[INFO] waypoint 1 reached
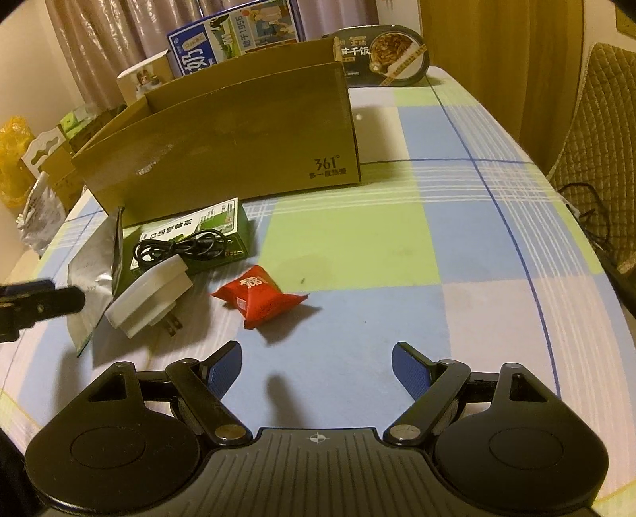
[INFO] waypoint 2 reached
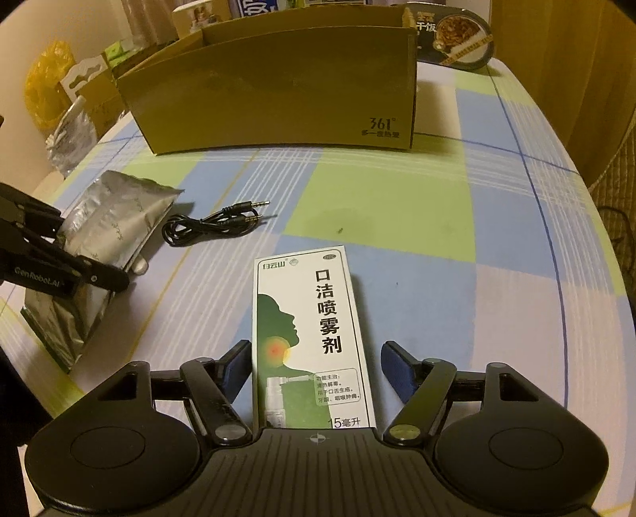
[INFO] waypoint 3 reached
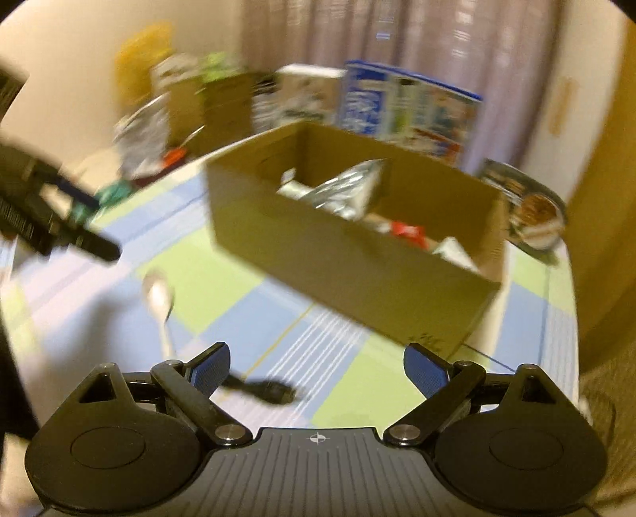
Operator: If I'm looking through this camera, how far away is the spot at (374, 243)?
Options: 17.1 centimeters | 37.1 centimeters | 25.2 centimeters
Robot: 25.2 centimeters
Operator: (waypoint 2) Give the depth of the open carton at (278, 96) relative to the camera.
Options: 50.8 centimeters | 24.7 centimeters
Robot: 24.7 centimeters
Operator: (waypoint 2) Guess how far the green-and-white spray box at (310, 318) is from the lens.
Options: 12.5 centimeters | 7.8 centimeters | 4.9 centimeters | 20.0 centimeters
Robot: 12.5 centimeters
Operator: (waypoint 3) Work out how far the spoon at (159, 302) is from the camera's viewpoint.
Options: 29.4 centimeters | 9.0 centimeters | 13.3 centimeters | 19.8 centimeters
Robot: 29.4 centimeters
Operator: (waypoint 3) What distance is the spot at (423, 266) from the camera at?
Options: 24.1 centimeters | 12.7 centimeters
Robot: 24.1 centimeters
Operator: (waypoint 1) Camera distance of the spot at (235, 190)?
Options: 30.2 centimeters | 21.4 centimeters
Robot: 30.2 centimeters
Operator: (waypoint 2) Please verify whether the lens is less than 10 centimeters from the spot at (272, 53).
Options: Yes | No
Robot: No
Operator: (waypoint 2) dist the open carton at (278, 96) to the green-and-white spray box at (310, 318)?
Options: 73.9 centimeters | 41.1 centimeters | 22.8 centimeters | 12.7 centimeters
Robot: 22.8 centimeters
